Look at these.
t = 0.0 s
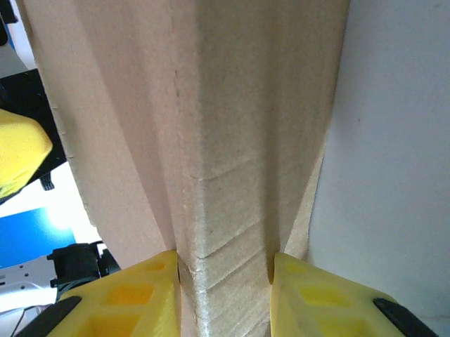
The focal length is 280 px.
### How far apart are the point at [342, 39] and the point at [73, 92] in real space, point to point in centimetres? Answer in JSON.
{"value_cm": 11.5}

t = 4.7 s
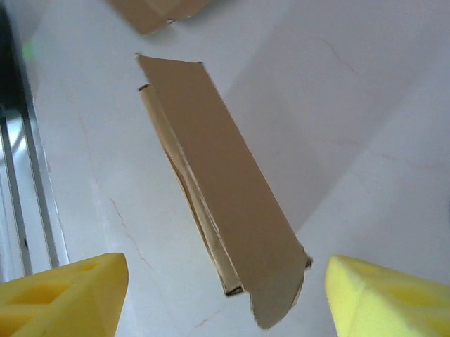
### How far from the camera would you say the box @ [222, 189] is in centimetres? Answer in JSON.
{"value_cm": 14.5}

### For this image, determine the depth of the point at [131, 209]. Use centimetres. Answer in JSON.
{"value_cm": 32.1}

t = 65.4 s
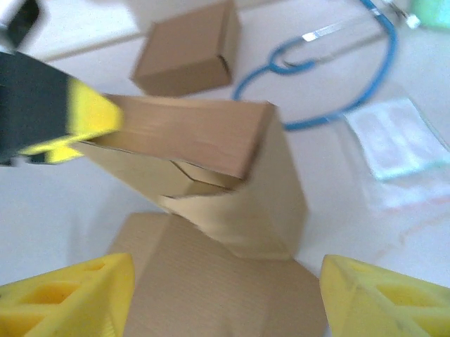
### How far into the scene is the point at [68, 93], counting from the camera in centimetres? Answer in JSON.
{"value_cm": 16.4}

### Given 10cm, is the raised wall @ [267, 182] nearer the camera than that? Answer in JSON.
{"value": false}

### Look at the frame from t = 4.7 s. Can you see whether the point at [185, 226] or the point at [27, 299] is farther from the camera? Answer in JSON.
{"value": "point at [185, 226]"}

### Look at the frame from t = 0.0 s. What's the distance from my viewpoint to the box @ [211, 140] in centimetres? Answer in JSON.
{"value_cm": 5.4}

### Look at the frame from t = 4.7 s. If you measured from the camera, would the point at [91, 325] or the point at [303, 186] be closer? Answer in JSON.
{"value": "point at [91, 325]"}

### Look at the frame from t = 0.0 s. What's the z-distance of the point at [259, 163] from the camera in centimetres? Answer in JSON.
{"value_cm": 6.6}

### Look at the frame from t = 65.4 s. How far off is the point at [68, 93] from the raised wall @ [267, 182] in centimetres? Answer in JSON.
{"value_cm": 13.0}

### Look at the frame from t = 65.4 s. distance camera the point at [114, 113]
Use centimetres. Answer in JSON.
{"value_cm": 19.1}

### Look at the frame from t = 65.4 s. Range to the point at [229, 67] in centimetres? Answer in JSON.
{"value_cm": 39.6}

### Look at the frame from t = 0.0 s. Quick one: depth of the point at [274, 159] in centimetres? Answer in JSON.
{"value_cm": 6.9}

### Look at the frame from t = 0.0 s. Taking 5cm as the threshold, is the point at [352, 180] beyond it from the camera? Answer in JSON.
{"value": true}

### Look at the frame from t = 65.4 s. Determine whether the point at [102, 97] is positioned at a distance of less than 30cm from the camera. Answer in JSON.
{"value": true}

